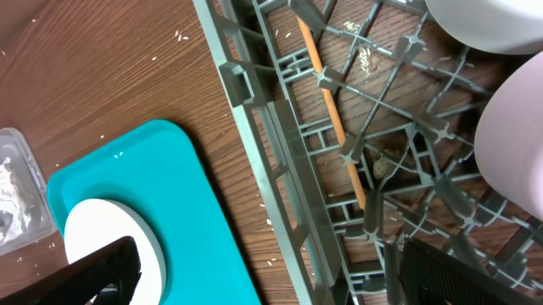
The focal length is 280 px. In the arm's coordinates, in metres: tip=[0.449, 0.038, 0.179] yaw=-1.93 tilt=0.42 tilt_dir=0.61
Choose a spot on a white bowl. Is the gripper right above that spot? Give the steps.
White bowl: at (496, 25)
Going straight down, the gripper lands at: (336, 153)
Gap right in the picture ≈ 0.089 m
Gap up in the picture ≈ 0.091 m
Picture right, in the arm's axes = (cos(yaw), sin(yaw)) = (cos(-1.93), sin(-1.93)) = (-0.352, -0.936)
Picture up, in the arm's axes = (-sin(yaw), cos(yaw)) = (0.936, -0.352)
Move = gap right × picture right + gap up × picture up = 0.089 × (-0.352, -0.936) + 0.091 × (0.936, -0.352) = (0.054, -0.115) m
Goal = tip + move = (0.449, 0.038) + (0.054, -0.115) = (0.503, -0.077) m
Length of the move = √(0.054² + (-0.115)²) = 0.127 m
Lined up (within 0.02 m)? 0.127 ≥ 0.02, so no
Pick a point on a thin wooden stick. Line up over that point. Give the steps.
Thin wooden stick: at (306, 32)
Going straight down, the gripper lands at: (336, 153)
Gap right in the picture ≈ -0.026 m
Gap up in the picture ≈ 0.107 m
Picture right, in the arm's axes = (cos(yaw), sin(yaw)) = (cos(-1.93), sin(-1.93)) = (-0.352, -0.936)
Picture up, in the arm's axes = (-sin(yaw), cos(yaw)) = (0.936, -0.352)
Move = gap right × picture right + gap up × picture up = -0.026 × (-0.352, -0.936) + 0.107 × (0.936, -0.352) = (0.109, -0.013) m
Goal = tip + move = (0.449, 0.038) + (0.109, -0.013) = (0.558, 0.025) m
Length of the move = √(0.109² + (-0.013)²) = 0.110 m
Lined up to begin with (within 0.02 m)? 0.110 ≥ 0.02, so no
